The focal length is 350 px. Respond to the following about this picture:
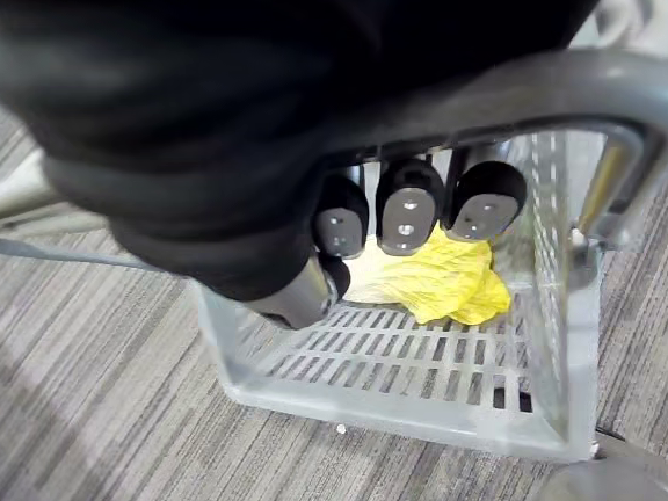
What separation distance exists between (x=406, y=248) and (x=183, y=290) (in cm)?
81.4

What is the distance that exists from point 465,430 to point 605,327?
34.9 centimetres

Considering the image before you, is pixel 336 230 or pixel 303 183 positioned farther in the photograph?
pixel 336 230

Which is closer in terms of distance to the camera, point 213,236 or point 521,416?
point 213,236

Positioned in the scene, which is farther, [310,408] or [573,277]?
[310,408]

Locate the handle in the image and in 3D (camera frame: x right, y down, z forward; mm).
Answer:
[556, 85], at (32, -24, 51)

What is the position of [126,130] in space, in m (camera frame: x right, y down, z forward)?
(-0.028, -0.016, 0.048)

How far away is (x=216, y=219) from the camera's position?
6.1cm

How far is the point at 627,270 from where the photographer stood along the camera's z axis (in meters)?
0.461

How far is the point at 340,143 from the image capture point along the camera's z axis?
0.063 metres

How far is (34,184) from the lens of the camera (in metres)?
0.094

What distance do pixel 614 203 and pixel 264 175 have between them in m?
0.071

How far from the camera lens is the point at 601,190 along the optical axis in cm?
7.3

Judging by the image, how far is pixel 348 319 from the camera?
37.8 cm

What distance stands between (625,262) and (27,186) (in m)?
0.602

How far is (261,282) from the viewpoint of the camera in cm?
8.0

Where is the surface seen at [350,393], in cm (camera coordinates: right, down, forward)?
(1.3, 11.3, 27.0)

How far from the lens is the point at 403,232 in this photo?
0.100 meters
